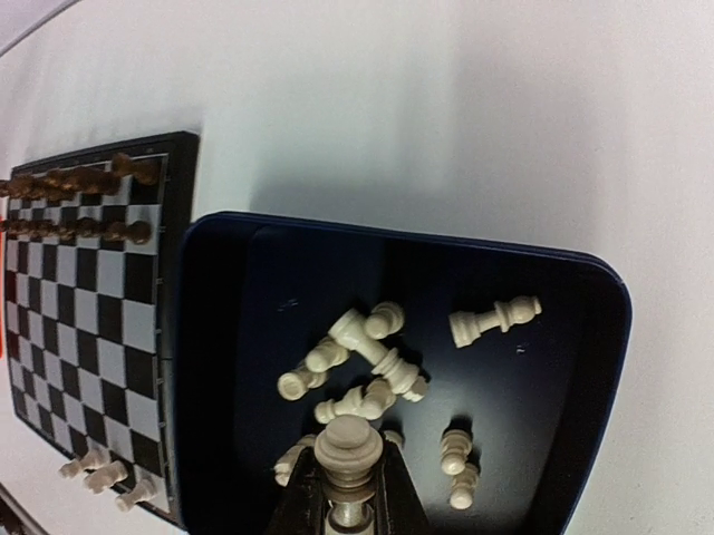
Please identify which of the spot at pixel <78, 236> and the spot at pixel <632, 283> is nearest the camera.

The spot at pixel <632, 283>.

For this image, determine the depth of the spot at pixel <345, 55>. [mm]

195 millimeters.

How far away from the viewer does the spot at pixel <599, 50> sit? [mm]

152 millimeters.

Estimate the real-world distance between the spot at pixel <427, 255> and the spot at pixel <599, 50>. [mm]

150 millimeters.

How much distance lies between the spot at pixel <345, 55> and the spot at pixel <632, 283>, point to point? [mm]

195 millimeters.

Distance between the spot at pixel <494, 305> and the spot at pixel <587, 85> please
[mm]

126 millimeters.

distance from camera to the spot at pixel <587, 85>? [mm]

156 millimeters.

